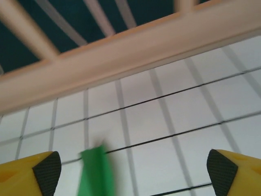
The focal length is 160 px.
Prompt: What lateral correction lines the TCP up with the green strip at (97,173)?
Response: 2.8 inches to the left

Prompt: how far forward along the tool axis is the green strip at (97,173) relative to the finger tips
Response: 6.2 inches

